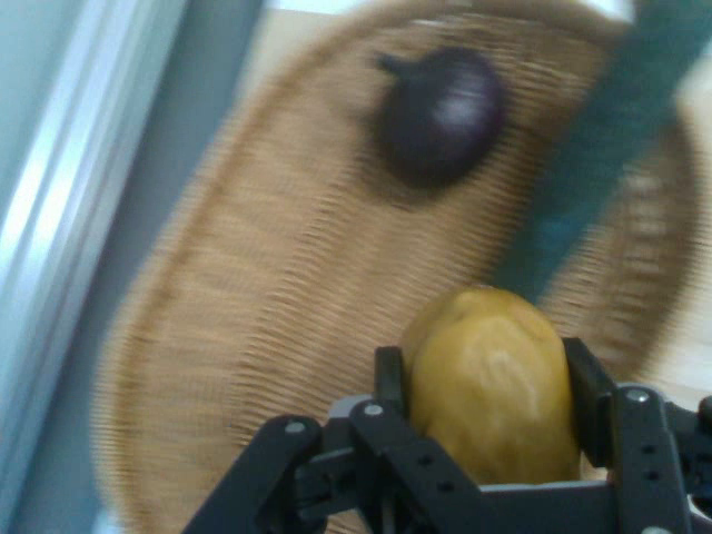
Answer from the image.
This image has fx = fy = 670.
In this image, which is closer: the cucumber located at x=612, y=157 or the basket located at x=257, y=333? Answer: the cucumber
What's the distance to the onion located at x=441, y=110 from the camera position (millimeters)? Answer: 355 millimeters
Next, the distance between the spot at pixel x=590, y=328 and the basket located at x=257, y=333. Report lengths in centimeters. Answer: 19 centimeters
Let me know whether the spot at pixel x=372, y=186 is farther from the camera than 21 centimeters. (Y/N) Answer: Y
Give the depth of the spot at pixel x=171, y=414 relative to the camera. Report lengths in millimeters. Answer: 397 millimeters
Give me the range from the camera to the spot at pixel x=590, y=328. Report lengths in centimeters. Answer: 37 centimeters
